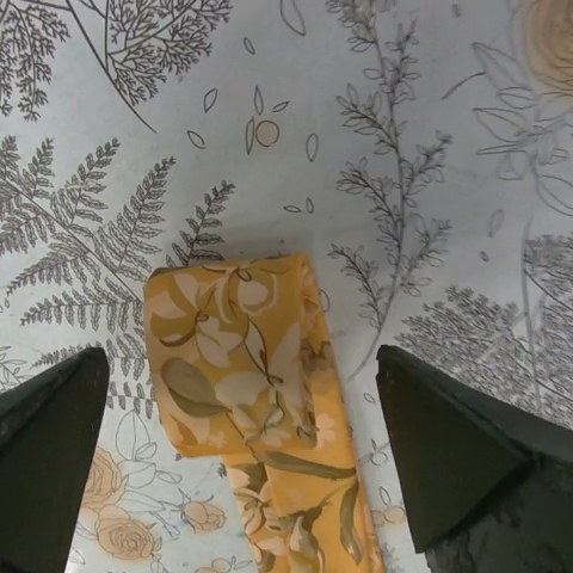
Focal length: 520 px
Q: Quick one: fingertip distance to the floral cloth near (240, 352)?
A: The fingertips are 1.2cm from the floral cloth.
